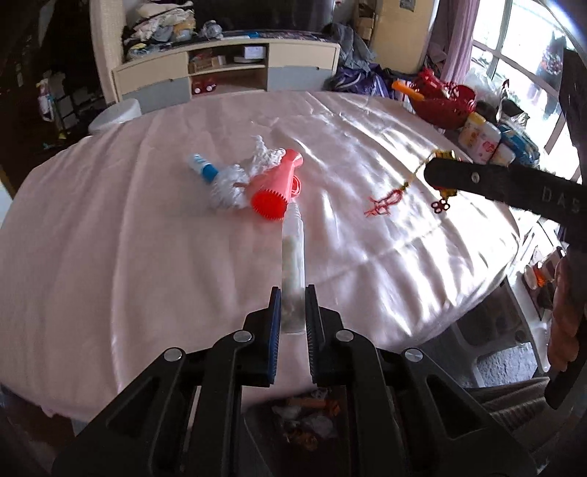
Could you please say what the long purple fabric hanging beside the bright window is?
It appears to be a curtain.
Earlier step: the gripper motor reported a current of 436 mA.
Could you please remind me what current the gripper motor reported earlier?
The gripper motor reported a current of 436 mA.
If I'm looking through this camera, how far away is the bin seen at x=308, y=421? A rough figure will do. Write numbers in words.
Three hundred sixty-two millimetres.
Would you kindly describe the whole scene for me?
A large table covered with a pale, shiny cloth fills most of the view, with a few small items lying on it and black gripper parts in the foreground. A cluttered room surrounds it, with furniture along the back and a bright window at the upper right. Part of a person's hand can be seen at the right edge.
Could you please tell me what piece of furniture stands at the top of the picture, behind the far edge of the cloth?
It is a pale cabinet or desk with an open shelf in the middle.
